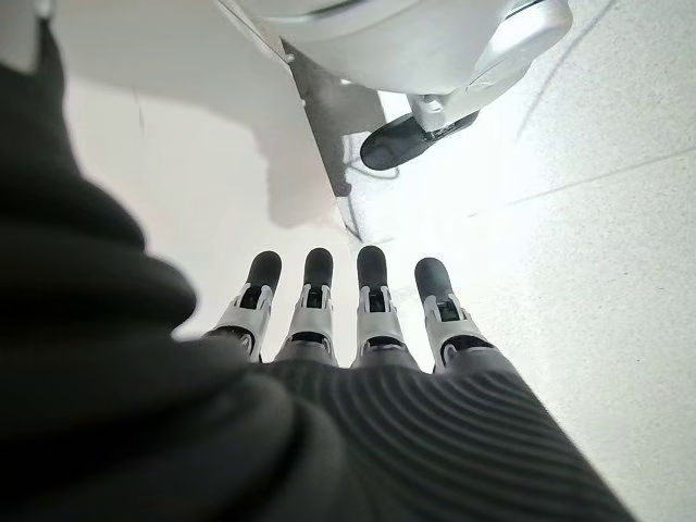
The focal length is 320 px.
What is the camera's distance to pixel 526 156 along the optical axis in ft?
1.744

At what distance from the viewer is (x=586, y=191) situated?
0.523 meters

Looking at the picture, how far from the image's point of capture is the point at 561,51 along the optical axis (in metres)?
0.489

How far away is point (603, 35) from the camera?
0.472 m

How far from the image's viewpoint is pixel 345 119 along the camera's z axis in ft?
1.906

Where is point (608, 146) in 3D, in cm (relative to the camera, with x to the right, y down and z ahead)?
(45.0, -18.3, 50.2)

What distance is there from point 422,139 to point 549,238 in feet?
0.901

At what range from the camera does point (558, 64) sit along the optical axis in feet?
1.621

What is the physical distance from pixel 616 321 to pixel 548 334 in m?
0.106

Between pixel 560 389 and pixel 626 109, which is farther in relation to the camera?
pixel 560 389

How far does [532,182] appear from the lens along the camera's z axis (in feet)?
1.766

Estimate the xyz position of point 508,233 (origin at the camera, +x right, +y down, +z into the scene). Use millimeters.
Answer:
(326, -53, 564)

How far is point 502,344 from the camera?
60.7 cm

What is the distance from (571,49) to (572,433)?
2.192 feet

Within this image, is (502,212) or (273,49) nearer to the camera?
(273,49)

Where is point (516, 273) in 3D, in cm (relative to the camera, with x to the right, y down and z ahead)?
(34.6, 1.8, 57.5)

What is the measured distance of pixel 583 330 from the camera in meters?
0.568

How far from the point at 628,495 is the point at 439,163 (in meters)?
0.741

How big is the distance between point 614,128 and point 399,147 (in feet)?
1.071

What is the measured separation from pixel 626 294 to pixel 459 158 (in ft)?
1.187
